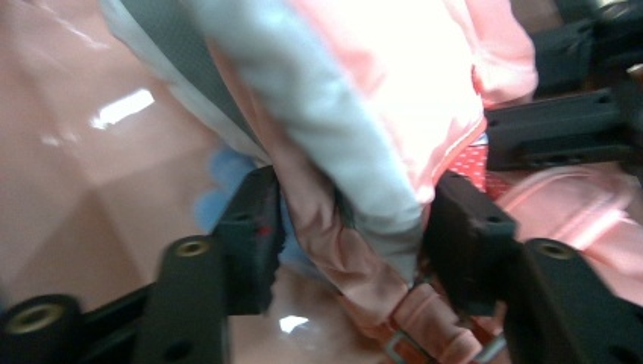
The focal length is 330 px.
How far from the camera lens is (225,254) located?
2.83 inches

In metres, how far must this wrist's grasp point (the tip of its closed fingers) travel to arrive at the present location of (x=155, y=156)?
0.089

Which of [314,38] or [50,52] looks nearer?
[314,38]

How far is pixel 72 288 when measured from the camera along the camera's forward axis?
0.415ft

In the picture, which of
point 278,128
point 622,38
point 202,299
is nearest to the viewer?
point 202,299

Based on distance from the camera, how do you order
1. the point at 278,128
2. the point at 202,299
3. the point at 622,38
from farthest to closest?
1. the point at 622,38
2. the point at 278,128
3. the point at 202,299

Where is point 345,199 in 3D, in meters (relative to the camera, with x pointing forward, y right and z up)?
(0.088, 0.006, -0.005)

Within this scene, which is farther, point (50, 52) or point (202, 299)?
point (50, 52)

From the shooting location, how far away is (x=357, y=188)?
0.079 m

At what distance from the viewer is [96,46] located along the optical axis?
0.141 meters

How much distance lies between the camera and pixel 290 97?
0.231 feet

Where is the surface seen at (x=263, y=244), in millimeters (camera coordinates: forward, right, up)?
(80, -14, -15)

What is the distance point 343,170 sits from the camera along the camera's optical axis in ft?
0.254

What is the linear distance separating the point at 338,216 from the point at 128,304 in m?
0.053

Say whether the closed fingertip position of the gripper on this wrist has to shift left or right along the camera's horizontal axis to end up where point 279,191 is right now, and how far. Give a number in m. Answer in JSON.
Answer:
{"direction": "left", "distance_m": 0.022}

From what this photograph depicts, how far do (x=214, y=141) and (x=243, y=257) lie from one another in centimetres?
9.1

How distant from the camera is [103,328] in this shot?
61 millimetres

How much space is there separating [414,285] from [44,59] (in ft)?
0.550

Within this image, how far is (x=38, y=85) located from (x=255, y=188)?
0.112m

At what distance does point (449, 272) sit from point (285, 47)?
0.216 feet

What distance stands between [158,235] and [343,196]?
0.306ft

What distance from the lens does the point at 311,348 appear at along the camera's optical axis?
0.155 metres

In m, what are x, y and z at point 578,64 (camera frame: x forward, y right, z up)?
(0.125, 0.099, 0.045)

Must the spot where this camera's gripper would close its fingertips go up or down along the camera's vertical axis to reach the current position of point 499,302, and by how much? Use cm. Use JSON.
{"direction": "down", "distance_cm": 2.1}

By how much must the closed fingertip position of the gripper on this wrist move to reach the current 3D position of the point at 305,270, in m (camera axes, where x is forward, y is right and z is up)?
(0.039, -0.017, -0.034)

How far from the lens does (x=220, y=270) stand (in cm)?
6.2

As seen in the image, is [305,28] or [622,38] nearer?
[305,28]
